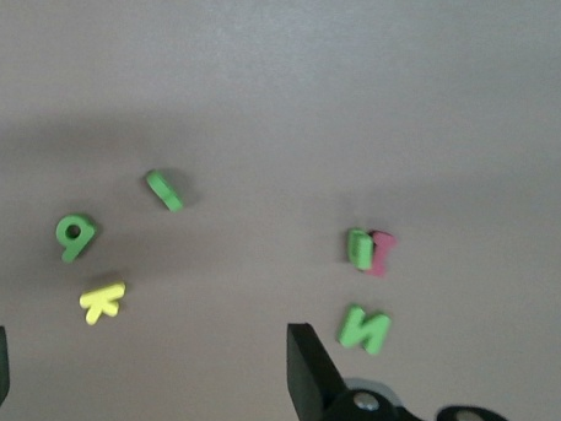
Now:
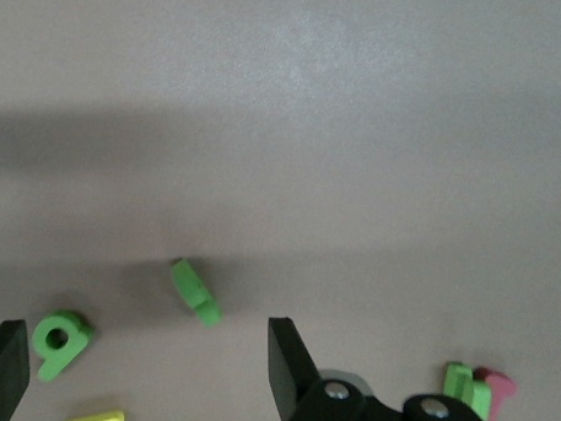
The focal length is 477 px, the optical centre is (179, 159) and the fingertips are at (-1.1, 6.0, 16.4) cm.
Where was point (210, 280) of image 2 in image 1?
[174, 183]
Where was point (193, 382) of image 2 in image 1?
[170, 258]
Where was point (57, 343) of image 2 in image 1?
[73, 235]
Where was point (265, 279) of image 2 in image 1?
[212, 180]
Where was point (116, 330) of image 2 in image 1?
[113, 225]
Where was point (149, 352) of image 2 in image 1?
[137, 238]
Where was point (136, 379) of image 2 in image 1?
[131, 259]
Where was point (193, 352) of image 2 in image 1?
[168, 236]
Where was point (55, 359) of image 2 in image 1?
[73, 246]
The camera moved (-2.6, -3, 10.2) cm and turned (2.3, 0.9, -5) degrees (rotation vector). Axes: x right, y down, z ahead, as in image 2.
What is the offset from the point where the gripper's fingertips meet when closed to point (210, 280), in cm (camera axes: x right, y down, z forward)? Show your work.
Same point in image 1: (174, 183)
Lens distortion: small
Corrected for the turn = (174, 183) rotated by (-2.3, -0.9, 5) degrees = (164, 201)
Disparity in y = 201 - 280 = -79 px
Pixels from centre = 201 - 159 = 42 px
Depth = (focal length × move down - pixels from centre × move ahead) / disparity = (477 × (-3) - 42 × 10.2) / (-79) = (-1431 - 428.4) / (-79) = -1859.4 / (-79) = 23.5 cm
Right of the camera = (x - centre x) × depth / focal length = (210 - 179) × 23.5 / 477 = 1.5 cm
Down from the camera = (y - centre y) × depth / focal length = (280 - 159) × 23.5 / 477 = 6.0 cm
Offset = (right, down, depth) - fingertips = (1.5, 6.0, 23.5) - (-1.1, 6.0, 16.4) = (2.6, 0.0, 7.1) cm
Between the fingers? no
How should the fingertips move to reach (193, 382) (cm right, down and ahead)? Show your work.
Same point in image 1: (170, 258)
Lens distortion: small
Corrected for the turn = (170, 258) rotated by (-2.3, -0.9, 5) degrees = (153, 277)
Disparity in y = 277 - 382 = -105 px
Pixels from centre = 277 - 159 = 118 px
Depth = (focal length × move down - pixels from centre × move ahead) / disparity = (477 × (-3) - 118 × 10.2) / (-105) = (-1431 - 1203.6) / (-105) = -2634.6 / (-105) = 25.1 cm
Right of the camera = (x - centre x) × depth / focal length = (193 - 179) × 25.1 / 477 = 0.7 cm
Down from the camera = (y - centre y) × depth / focal length = (382 - 159) × 25.1 / 477 = 11.7 cm
Offset = (right, down, depth) - fingertips = (0.7, 11.7, 25.1) - (-1.1, 6.0, 16.4) = (1.8, 5.7, 8.7) cm
Between the fingers? no
